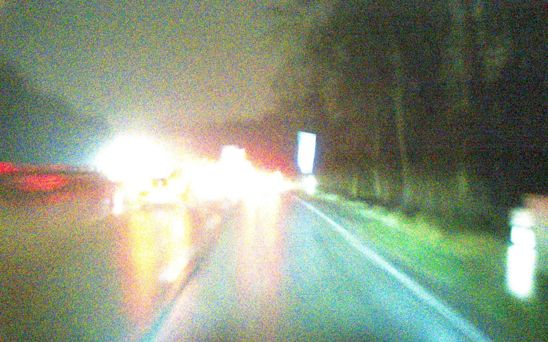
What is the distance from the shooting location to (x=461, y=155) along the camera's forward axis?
18778mm

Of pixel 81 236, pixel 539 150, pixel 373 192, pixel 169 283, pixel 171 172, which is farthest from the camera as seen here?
pixel 373 192

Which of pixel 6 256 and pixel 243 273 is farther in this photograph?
pixel 6 256

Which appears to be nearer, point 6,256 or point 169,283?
point 169,283

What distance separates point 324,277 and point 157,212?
10.6m

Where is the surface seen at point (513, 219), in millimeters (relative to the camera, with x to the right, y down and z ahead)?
(2890, 557, 5871)

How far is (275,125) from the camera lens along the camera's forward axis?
3295 centimetres

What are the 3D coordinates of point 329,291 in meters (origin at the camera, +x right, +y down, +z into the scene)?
(0.68, 1.42, 6.04)

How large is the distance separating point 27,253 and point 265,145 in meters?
25.1

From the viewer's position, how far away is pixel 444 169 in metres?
18.6

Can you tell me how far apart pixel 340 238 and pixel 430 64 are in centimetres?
1313

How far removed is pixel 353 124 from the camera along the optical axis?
36.6 m

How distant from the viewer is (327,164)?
108ft

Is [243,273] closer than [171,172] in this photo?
Yes

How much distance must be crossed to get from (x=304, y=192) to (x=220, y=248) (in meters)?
24.2

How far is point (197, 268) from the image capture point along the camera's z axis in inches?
280

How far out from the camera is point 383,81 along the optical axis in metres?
27.5

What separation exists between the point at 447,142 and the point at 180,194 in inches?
395

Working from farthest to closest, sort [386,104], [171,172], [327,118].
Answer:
[327,118]
[386,104]
[171,172]

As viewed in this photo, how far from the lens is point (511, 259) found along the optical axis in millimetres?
8009

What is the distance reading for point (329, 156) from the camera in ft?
108

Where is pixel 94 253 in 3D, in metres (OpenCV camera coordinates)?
(-3.05, 1.33, 8.39)

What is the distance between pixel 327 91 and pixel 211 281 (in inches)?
1074
